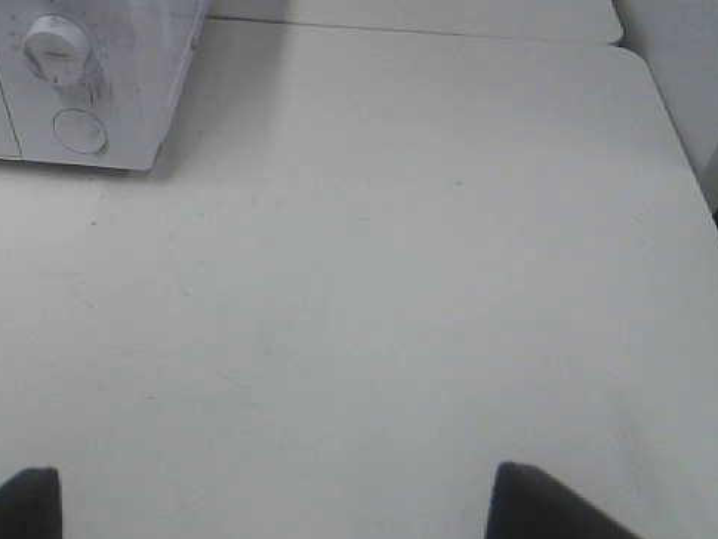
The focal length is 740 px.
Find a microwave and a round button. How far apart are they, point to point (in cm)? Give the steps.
Microwave: at (17, 80), depth ≈ 47.6 cm
Round button: at (79, 132), depth ≈ 50.2 cm
Difference across the image ≈ 4.1 cm
Depth difference = 50.2 - 47.6 = 2.6 cm
Distance = √(difference across the image² + depth difference²) = √(4.1² + 2.6²) = 4.9 cm
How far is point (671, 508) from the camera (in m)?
0.39
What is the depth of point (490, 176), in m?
0.56
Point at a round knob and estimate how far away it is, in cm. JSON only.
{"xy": [56, 51], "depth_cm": 43.9}
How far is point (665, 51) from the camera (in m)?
0.64
